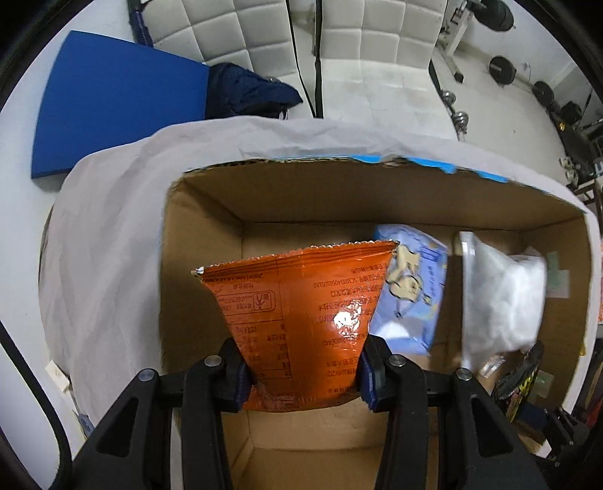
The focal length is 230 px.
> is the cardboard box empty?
No, there are packets inside it.
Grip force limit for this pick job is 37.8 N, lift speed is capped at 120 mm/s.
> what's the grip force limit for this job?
The grip force limit is 37.8 N.
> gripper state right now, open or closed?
Closed on a packet.
> Would you say the spot at pixel (387, 366) or the spot at pixel (225, 79) is farther from the camera?
spot at pixel (225, 79)
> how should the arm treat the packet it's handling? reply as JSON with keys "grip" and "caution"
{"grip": "light, steady pressure on both sides", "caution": "don't squeeze hard, the wrapper could burst or the contents could get crushed"}
> Is it the case that the dark garment at (249, 91) lies farther from the camera than the spot at pixel (135, 259)? (yes/no)
yes
